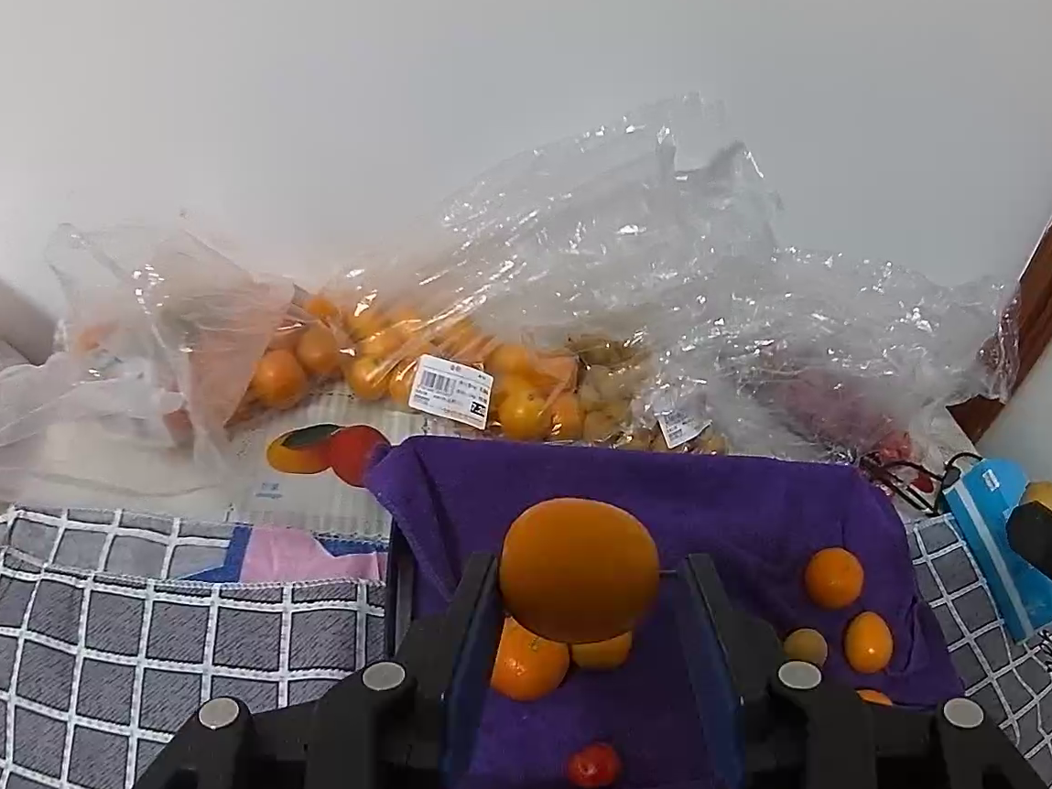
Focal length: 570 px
**Looking through the camera, how would the small red fruit near column 591, row 767 have to move, left/right, up/down and forward/back, to end up at the purple cloth near column 453, row 494?**
left by 78 millimeters, up by 113 millimeters and forward by 94 millimeters

**Is the measured width of the white barcode label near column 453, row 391 below 75 millimeters?**
yes

**Along the camera's depth axis, is the small red fruit near column 591, row 767 farther or closer than the white barcode label?**
closer

